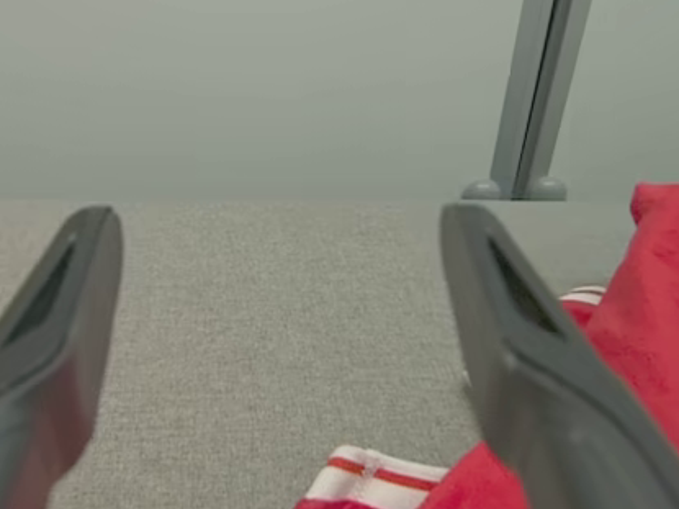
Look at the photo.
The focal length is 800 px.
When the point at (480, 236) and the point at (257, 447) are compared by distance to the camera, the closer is the point at (480, 236).
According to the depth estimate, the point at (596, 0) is 74.6 cm from the camera.
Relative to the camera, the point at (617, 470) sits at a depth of 6.9 cm.
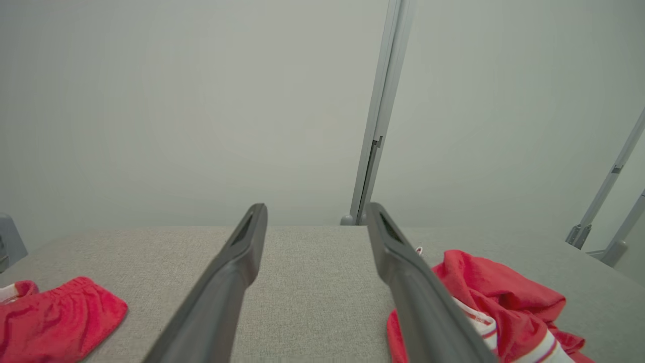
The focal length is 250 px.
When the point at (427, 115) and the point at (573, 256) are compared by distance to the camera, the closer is the point at (573, 256).
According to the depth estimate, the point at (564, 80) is 73.7 cm from the camera.
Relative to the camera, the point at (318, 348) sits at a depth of 24.8 cm.
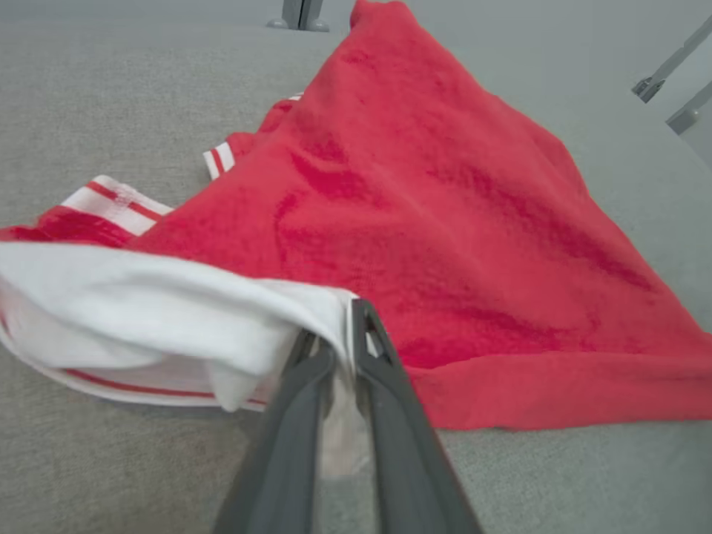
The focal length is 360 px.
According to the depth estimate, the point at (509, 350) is 18.9 cm from the camera.
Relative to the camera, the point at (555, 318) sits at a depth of 20.0 cm.
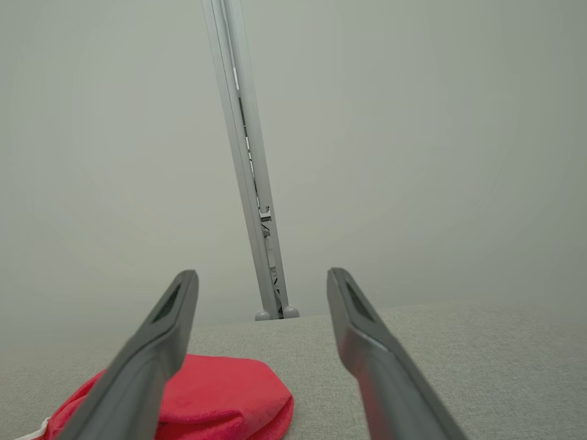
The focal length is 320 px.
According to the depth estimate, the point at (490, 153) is 71.2 cm from the camera.
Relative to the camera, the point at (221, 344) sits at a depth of 43.5 cm.
